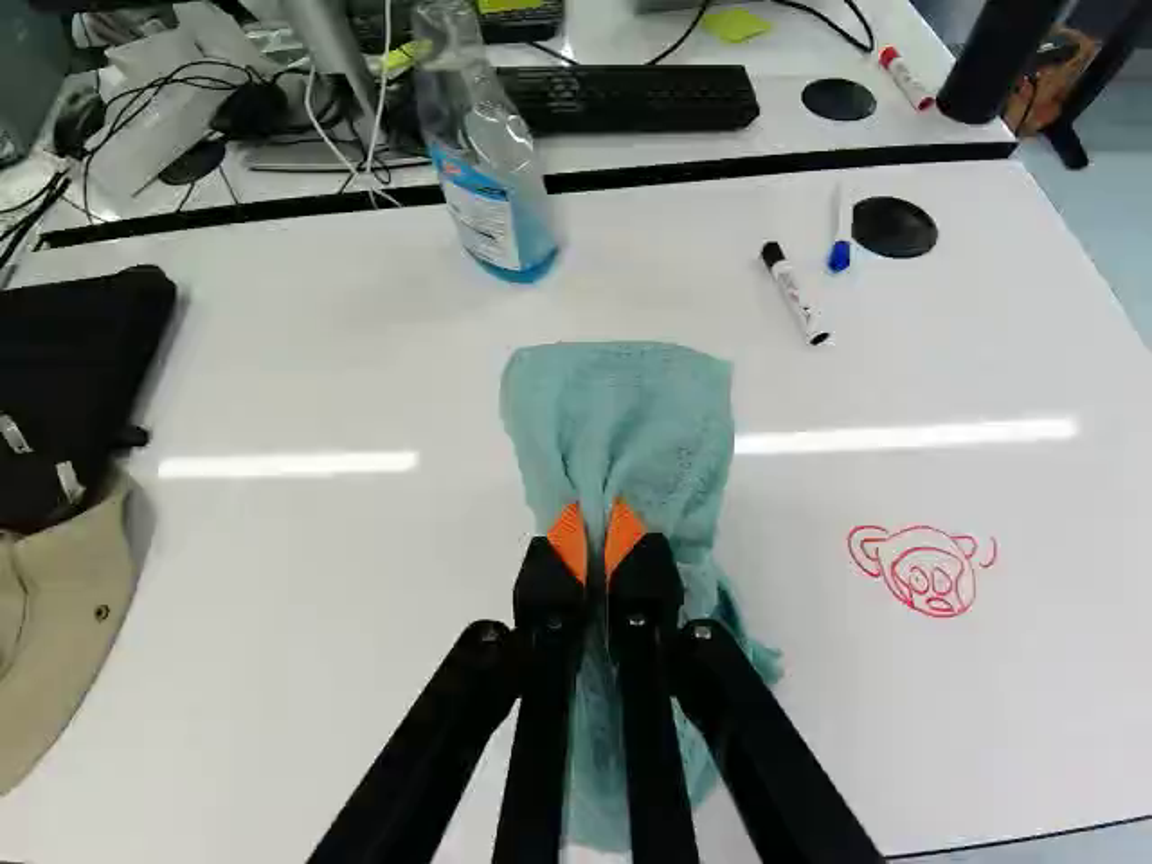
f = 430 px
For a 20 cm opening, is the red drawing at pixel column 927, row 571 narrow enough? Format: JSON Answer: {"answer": true}
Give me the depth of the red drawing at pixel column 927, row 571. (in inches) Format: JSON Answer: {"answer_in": 12.1}
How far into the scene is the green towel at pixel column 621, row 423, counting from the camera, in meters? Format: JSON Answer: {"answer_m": 0.155}
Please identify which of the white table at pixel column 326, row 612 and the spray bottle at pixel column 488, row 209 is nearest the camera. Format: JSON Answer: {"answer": "white table"}
